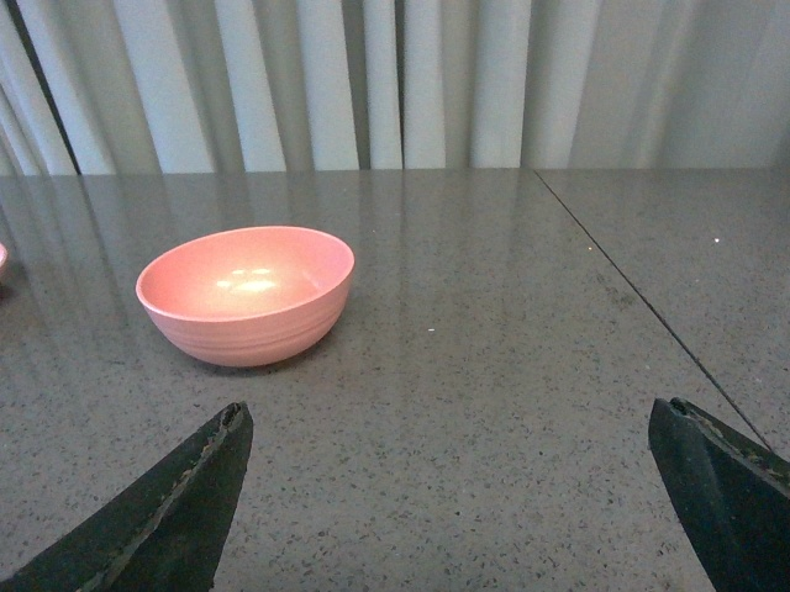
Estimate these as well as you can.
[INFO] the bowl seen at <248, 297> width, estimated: 12 centimeters
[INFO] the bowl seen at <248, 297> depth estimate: 38 centimeters
